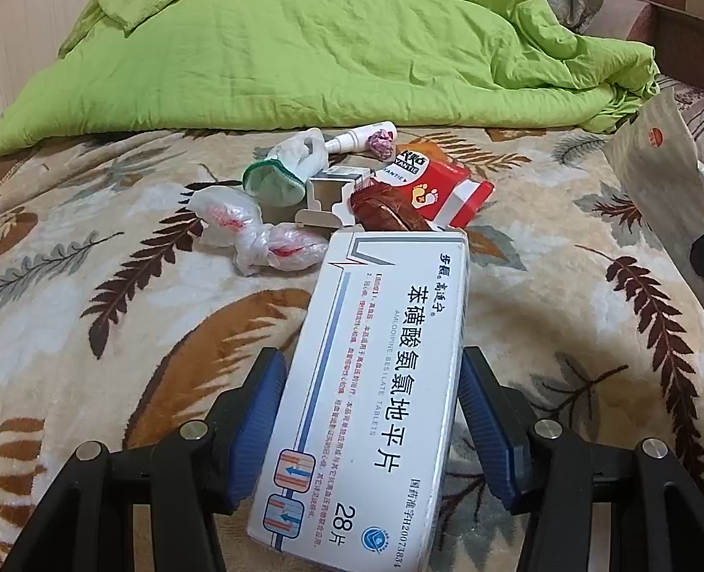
> Can you measure the green-rimmed white cup at 274,177 to the bedspread at 64,310? [m] Roughly is fine. Just the number.
0.18
> So how far is the small white bottle at 354,141 from the white medicine box at 368,401? [m] Roughly is fine. Just the number.
0.37
> I'm checking: the white medicine box at 368,401 further than 0.2 m from the camera? Return a boolean.
false
> Could you tell me how far apart pixel 169,135 and the small open carton at 329,202 really are? [m] Roughly is fine. Just the number.
0.35
> Does the small open carton at 329,202 or the small white bottle at 354,141 sit farther from the camera?
small white bottle
> Relative to the camera, is pixel 141,170 farther off than the green-rimmed white cup at 274,177? Return a boolean.
true
> How much distance separates the camera from pixel 432,489? [m] Roughly is fine. Just the number.
0.08
